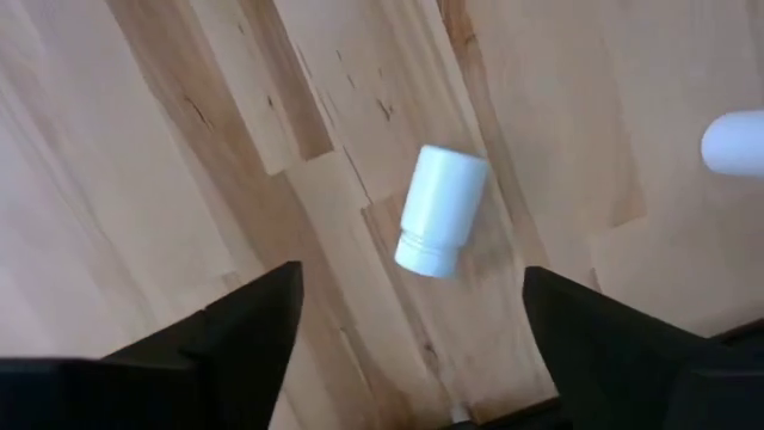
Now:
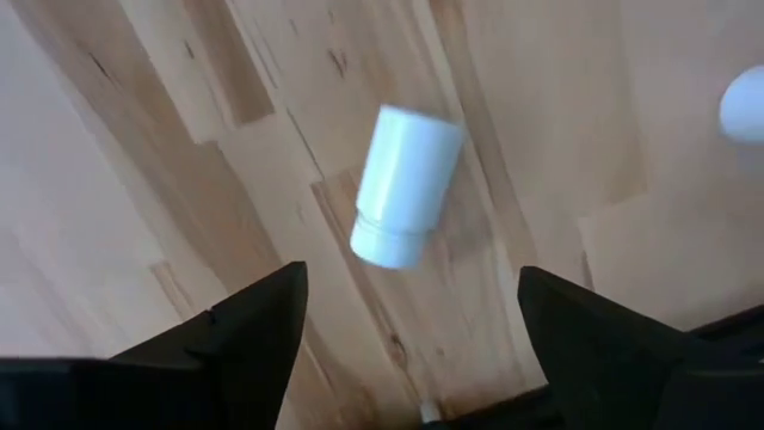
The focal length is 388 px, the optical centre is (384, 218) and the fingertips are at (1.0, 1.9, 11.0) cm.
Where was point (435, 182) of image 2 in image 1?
[466, 204]
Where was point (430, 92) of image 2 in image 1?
[459, 133]
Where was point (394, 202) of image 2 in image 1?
[433, 221]
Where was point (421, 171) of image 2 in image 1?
[456, 196]
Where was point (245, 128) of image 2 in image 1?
[309, 162]
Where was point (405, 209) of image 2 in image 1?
[443, 227]
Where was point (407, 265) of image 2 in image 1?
[444, 274]
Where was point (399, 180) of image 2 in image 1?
[438, 203]
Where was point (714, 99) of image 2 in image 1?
[697, 139]
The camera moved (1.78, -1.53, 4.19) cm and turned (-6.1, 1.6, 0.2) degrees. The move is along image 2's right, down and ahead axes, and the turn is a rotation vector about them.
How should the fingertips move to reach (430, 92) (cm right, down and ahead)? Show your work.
Match in image 1: (459, 133)
Lens distortion: small
Without the rotation = (459, 133) rotated by (6.1, -1.6, -0.2) degrees = (449, 89)
Disparity in x = 449 - 430 = 19 px
Pixels from centre = 449 - 384 = 65 px
Depth = (focal length · move right - pixels from centre · move ahead) / disparity = (388 · 1.78 - 65 · 4.19) / 19 = (690.64 - 272.35) / 19 = 418.29 / 19 = 22.0 cm
Right of the camera = (x - centre x) · depth / focal length = (430 - 384) · 22.0 / 388 = 2.6 cm
Down from the camera = (y - centre y) · depth / focal length = (92 - 218) · 22.0 / 388 = -7.1 cm
From the fingertips = (right, down, depth) - fingertips = (2.6, -7.1, 22.0) - (1.0, 1.9, 11.0) = (1.6, -9.0, 11.0) cm
Between the fingers? no
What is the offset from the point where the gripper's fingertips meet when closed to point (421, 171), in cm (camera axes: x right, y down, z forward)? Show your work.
Match in image 1: (456, 196)
Lens distortion: small
Without the rotation = (456, 196) rotated by (6.1, -1.6, -0.2) degrees = (445, 154)
Disparity in x = 445 - 421 = 24 px
Pixels from centre = 445 - 384 = 61 px
Depth = (focal length · move right - pixels from centre · move ahead) / disparity = (388 · 1.78 - 61 · 4.19) / 24 = (690.64 - 255.59) / 24 = 435.05 / 24 = 18.1 cm
Right of the camera = (x - centre x) · depth / focal length = (421 - 384) · 18.1 / 388 = 1.7 cm
Down from the camera = (y - centre y) · depth / focal length = (171 - 218) · 18.1 / 388 = -2.2 cm
From the fingertips = (right, down, depth) - fingertips = (1.7, -2.2, 18.1) - (1.0, 1.9, 11.0) = (0.7, -4.1, 7.1) cm
Between the fingers? no
